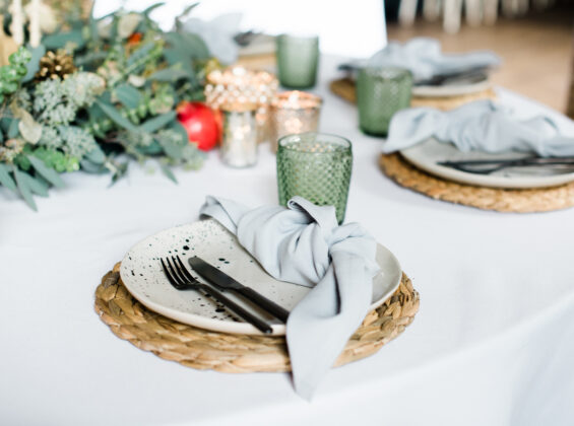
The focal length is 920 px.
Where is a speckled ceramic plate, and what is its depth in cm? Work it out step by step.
Location: (228, 262)
Opposite edges: (120, 272), (394, 288)
Span in pixels = sqrt((394 - 120)**2 + (288 - 272)**2) = 274 px
Actual span ~ 28.5 cm
Distance = focal length * actual span / span in pixels = 920 * 28.5 / 274 = 95.7 cm
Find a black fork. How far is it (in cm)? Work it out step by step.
Location: (193, 284)
Opposite edges: (160, 260), (271, 331)
Span in pixels = sqrt((271 - 160)**2 + (331 - 260)**2) = 132 px
Actual span ~ 13.5 cm
Distance = focal length * actual span / span in pixels = 920 * 13.5 / 132 = 94.1 cm
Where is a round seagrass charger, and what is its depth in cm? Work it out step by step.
Location: (238, 345)
Opposite edges: (101, 317), (399, 333)
Span in pixels = sqrt((399 - 101)**2 + (333 - 317)**2) = 298 px
Actual span ~ 28.0 cm
Distance = focal length * actual span / span in pixels = 920 * 28.0 / 298 = 86.4 cm
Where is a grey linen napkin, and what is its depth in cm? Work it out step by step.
Location: (308, 265)
Opposite edges: (273, 206), (342, 348)
Span in pixels = sqrt((342 - 273)**2 + (348 - 206)**2) = 158 px
Actual span ~ 16.1 cm
Distance = focal length * actual span / span in pixels = 920 * 16.1 / 158 = 93.7 cm
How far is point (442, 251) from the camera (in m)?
1.072
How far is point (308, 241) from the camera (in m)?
0.959
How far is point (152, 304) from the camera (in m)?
0.874
